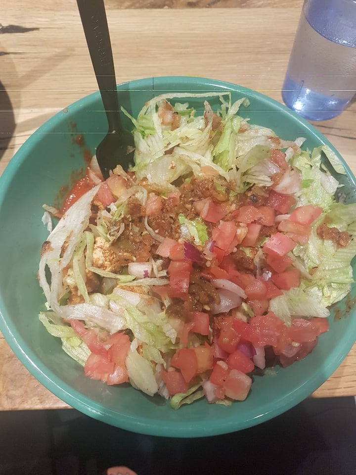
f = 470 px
**Question:** Say the depth of the red onion piece @ (226, 302). (Unit: centimeters) Just the number.
**Answer:** 27.9

**Question:** I'd like the distance from the camera to the shredded lettuce @ (297, 305). (Unit: centimeters) Just the number.
**Answer:** 28.4

**Question:** Estimate, in the real 3D scene, the distance from the red onion piece @ (226, 302) to the surface at (152, 337). (Unit: centimeters) Just the number.
**Answer:** 4.8

**Question:** What's the camera depth reading for the surface at (227, 311)? (Unit: centimeters) Just the number.
**Answer:** 28.1

**Question:** What's the camera depth reading for the surface at (152, 337)? (Unit: centimeters) Just the number.
**Answer:** 27.4

**Question:** What's the spatial distance between the surface at (101, 86) and the shredded lettuce @ (297, 305)? (Unit: centimeters) Just the number.
**Answer:** 18.6

**Question:** Does the surface at (34, 154) sit beyond the 60 cm mark from the camera? Write 1 for yes and 0 for no.
**Answer:** 0

